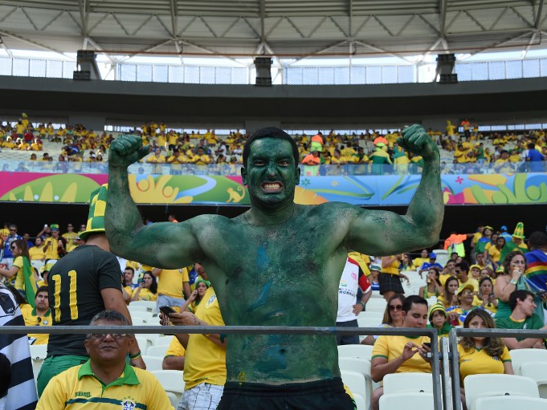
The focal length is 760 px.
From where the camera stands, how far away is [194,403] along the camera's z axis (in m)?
4.23

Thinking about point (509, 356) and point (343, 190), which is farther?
point (343, 190)

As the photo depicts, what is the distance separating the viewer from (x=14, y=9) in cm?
3122

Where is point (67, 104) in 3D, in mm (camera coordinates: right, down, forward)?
(-8910, -4334, 33005)

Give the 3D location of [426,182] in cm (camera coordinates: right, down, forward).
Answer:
(56, -8, 277)

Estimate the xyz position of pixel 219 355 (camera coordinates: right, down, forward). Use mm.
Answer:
(-310, 870, 4406)

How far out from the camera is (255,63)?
31.6 metres

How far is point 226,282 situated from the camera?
8.99ft

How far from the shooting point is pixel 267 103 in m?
32.4

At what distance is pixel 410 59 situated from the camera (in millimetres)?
34653

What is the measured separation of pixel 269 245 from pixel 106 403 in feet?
5.08

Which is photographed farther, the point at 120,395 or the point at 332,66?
the point at 332,66

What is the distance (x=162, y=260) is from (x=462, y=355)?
362 cm

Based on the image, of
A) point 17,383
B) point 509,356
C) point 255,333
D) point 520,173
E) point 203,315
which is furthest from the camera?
point 520,173

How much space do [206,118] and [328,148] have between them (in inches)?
315

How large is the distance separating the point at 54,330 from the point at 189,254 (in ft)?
1.79

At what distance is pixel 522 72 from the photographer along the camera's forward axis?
3337 cm

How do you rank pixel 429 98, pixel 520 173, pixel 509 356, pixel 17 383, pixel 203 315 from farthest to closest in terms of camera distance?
pixel 429 98 → pixel 520 173 → pixel 509 356 → pixel 203 315 → pixel 17 383

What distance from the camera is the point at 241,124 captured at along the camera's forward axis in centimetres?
3406

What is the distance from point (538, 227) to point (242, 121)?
14973 mm

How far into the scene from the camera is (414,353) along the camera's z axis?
209 inches

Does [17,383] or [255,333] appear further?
[17,383]

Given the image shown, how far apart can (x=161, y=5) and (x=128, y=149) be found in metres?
29.8
